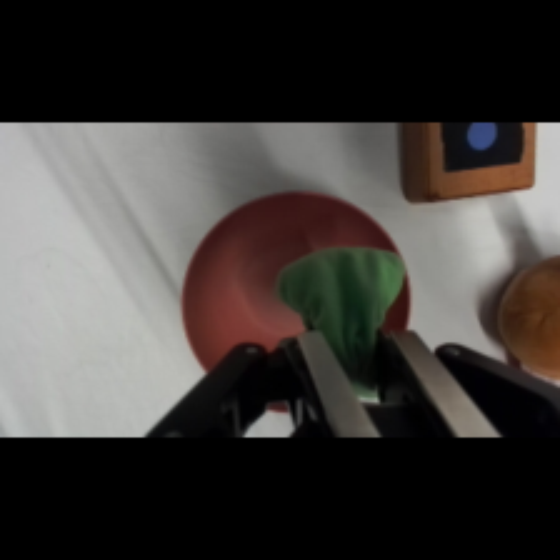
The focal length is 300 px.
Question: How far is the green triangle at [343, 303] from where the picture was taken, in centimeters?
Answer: approx. 12.9 cm

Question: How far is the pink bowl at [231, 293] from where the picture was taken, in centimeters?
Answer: approx. 27.3 cm

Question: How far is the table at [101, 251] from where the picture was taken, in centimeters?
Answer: approx. 27.4 cm

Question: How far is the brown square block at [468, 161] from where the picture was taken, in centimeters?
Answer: approx. 22.8 cm

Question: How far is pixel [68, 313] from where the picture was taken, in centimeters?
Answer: approx. 28.6 cm

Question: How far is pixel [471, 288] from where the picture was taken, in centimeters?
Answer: approx. 28.5 cm

